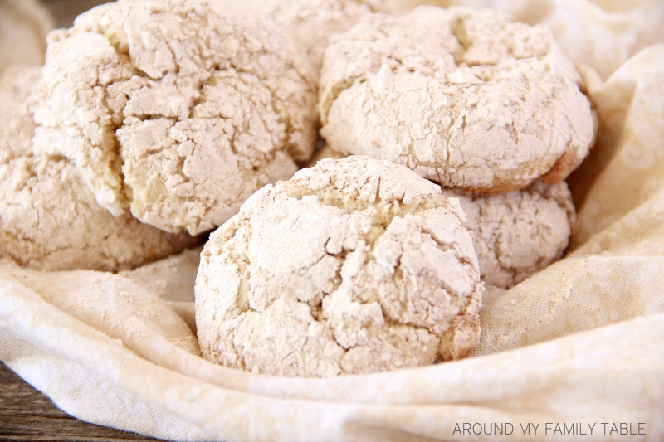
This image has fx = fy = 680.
The real width of the cookie at pixel (339, 276) is roughly 6.7 cm.
